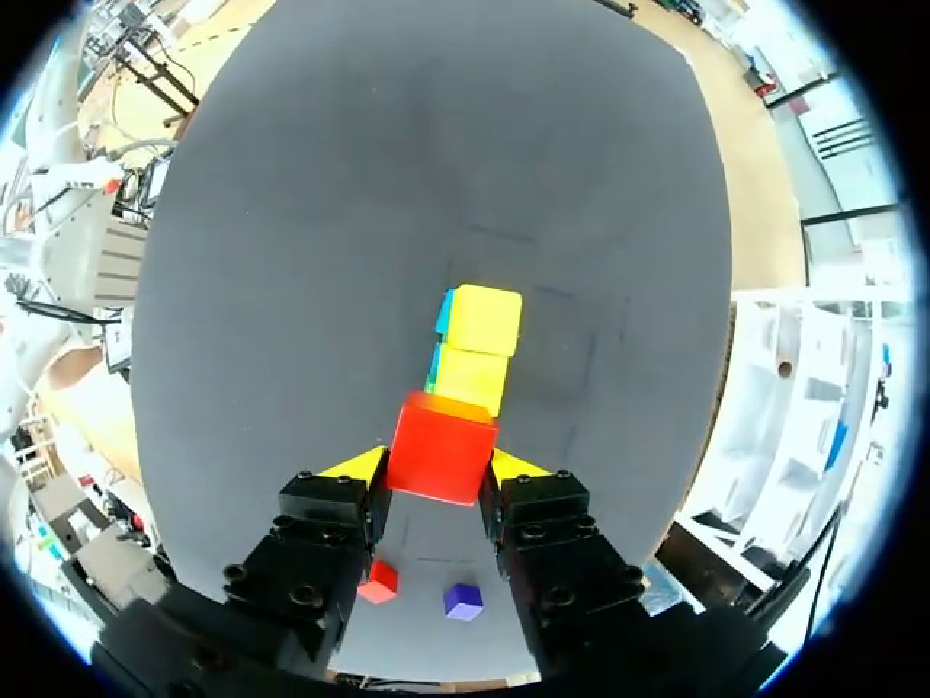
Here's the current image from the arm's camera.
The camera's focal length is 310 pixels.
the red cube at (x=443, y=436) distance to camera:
88 millimetres
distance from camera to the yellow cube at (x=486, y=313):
140 millimetres
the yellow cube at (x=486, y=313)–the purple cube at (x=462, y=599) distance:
286 millimetres
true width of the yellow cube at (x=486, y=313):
32 millimetres
